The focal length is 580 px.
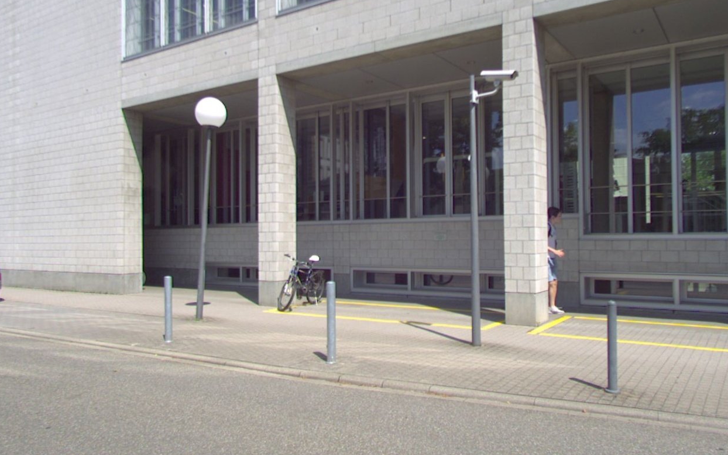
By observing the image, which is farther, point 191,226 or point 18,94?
point 191,226

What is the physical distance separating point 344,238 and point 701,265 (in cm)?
753

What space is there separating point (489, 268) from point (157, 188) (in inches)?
445

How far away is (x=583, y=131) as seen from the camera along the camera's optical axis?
36.7 ft

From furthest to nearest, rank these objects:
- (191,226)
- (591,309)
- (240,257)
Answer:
(191,226)
(240,257)
(591,309)

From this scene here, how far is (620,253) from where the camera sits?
10.7m

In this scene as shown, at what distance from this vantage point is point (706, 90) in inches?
562

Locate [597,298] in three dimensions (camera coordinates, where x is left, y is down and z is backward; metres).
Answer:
(-4.54, 1.34, -11.35)

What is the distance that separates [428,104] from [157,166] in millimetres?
9501

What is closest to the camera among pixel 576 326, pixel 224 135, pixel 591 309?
pixel 576 326

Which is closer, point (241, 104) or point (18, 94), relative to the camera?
point (241, 104)

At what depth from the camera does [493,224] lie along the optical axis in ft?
39.6

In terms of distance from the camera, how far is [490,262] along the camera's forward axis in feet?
39.8

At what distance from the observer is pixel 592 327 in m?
9.07

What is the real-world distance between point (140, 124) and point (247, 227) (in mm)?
3893

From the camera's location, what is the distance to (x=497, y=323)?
9769mm

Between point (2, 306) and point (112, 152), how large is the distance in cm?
449

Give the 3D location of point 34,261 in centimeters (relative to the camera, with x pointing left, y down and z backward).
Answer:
(980, 97, -1734)

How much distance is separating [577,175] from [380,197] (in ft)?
19.4

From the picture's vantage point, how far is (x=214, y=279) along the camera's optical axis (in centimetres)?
1739

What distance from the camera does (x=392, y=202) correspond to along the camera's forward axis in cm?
1399

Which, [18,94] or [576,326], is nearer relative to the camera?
[576,326]

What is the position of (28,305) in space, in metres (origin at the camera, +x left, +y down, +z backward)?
(8.19, 1.85, -14.27)
